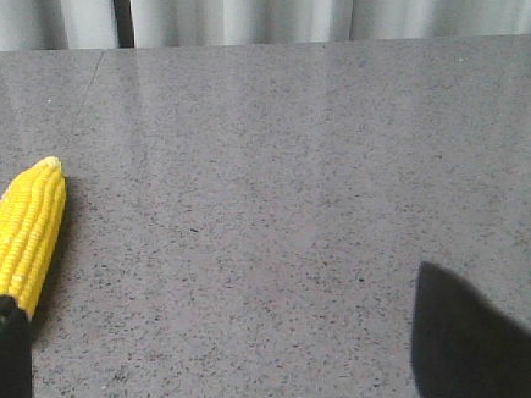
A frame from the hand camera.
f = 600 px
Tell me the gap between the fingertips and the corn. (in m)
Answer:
Around 0.275 meters, I'd say.
